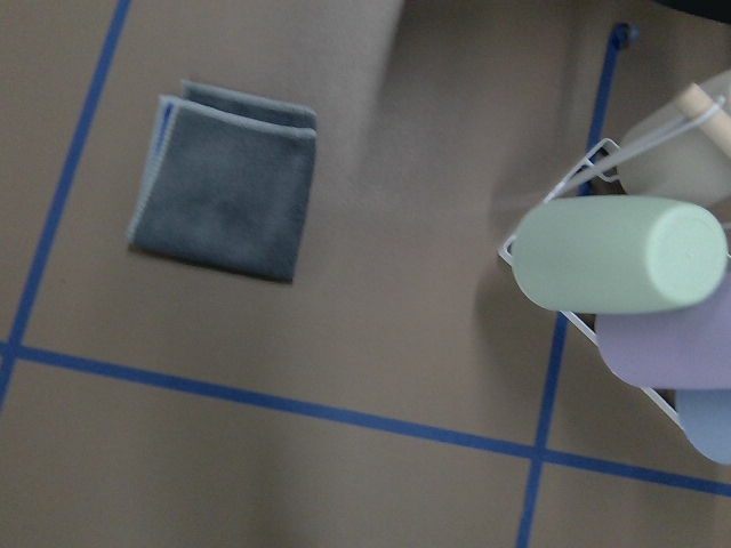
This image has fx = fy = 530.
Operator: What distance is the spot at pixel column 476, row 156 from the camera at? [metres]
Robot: 0.431m.
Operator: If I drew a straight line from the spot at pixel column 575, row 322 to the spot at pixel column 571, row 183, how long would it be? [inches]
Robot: About 4.2in.
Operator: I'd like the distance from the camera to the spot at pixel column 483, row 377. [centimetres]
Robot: 41.2cm or so.
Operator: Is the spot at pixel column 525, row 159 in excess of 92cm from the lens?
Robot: No
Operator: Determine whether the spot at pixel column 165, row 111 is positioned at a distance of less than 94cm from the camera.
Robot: Yes
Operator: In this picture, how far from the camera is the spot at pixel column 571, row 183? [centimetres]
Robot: Maybe 40.6cm.
